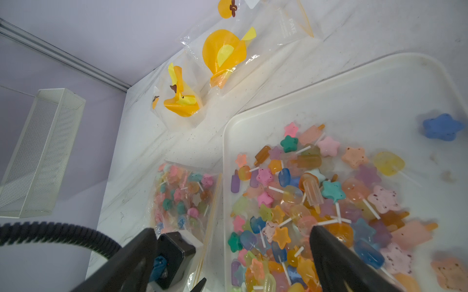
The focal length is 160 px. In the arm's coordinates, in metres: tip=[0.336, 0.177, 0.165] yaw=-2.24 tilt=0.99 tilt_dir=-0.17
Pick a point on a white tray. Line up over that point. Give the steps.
White tray: pixel (373, 104)
Where the gripper would land: (296, 222)
Gap right in the picture: about 0.097 m
Gap up in the picture: about 0.119 m
Picture right, in the arm's axes = (cos(yaw), sin(yaw)) = (cos(-2.24), sin(-2.24)) = (-0.620, -0.784)
Picture up, in the arm's axes = (-sin(yaw), cos(yaw)) = (0.784, -0.620)
Move = gap right * picture right + gap up * picture up = 0.097 * (-0.620, -0.784) + 0.119 * (0.784, -0.620) = (0.033, -0.150) m
Target = tip + move = (0.336, 0.177) + (0.033, -0.150) = (0.369, 0.027) m
Distance to move = sqrt(0.033^2 + (-0.150)^2) = 0.154 m
Lined up before the move (within 0.02 m)? 0.154 >= 0.02, so no
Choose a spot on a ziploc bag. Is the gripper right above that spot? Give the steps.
Ziploc bag: pixel (228, 47)
Where the gripper would land: (296, 222)
Gap right in the picture: about -0.079 m
Gap up in the picture: about 0.279 m
Picture right, in the arm's axes = (cos(yaw), sin(yaw)) = (cos(-2.24), sin(-2.24)) = (-0.620, -0.784)
Picture up, in the arm's axes = (-sin(yaw), cos(yaw)) = (0.784, -0.620)
Move = gap right * picture right + gap up * picture up = -0.079 * (-0.620, -0.784) + 0.279 * (0.784, -0.620) = (0.268, -0.111) m
Target = tip + move = (0.336, 0.177) + (0.268, -0.111) = (0.604, 0.066) m
Distance to move = sqrt(0.268^2 + (-0.111)^2) = 0.290 m
Lined up (within 0.02 m)? 0.290 >= 0.02, so no
